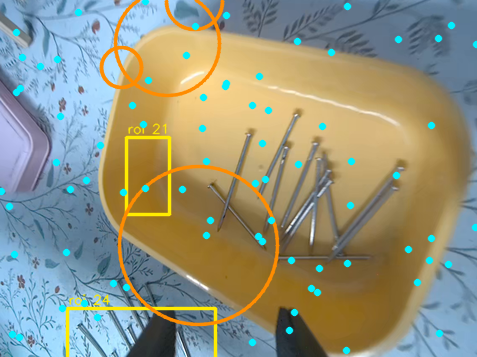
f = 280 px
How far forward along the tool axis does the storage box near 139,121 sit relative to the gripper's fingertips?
7.1 inches
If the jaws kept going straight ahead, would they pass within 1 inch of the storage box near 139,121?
no
